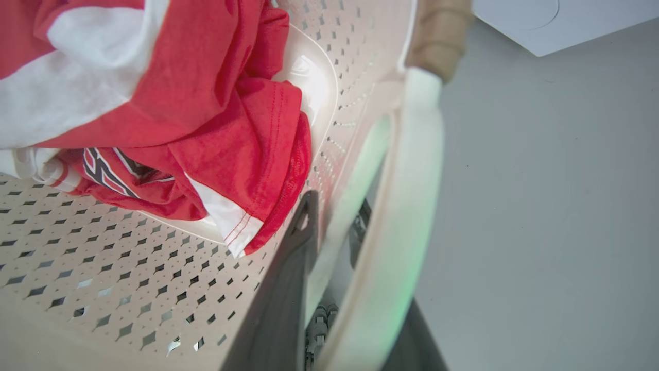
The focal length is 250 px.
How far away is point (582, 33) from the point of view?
0.304 m

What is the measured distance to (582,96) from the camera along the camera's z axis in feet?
1.324

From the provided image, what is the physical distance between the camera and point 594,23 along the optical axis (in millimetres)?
285

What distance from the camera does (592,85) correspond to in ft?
1.320
